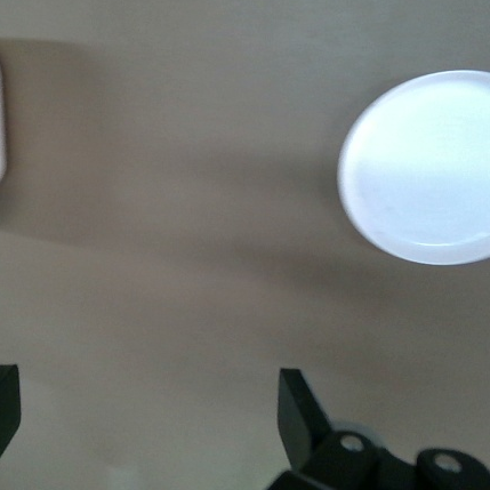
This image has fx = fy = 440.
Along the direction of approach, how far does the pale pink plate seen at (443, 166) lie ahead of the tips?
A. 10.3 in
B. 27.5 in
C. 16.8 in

A. 10.3 in

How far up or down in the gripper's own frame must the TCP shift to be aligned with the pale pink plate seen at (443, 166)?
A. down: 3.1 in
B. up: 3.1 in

B. up: 3.1 in

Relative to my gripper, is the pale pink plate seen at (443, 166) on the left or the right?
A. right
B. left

A. right

